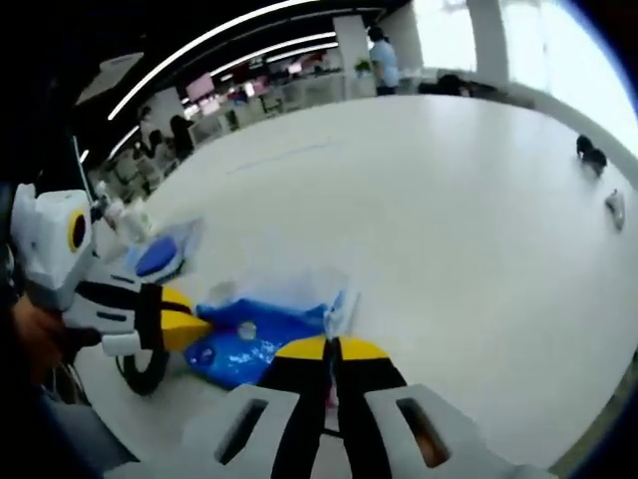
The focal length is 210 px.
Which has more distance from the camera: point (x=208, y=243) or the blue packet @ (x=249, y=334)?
Depth comparison of the blue packet @ (x=249, y=334) and point (x=208, y=243): the farther is point (x=208, y=243).
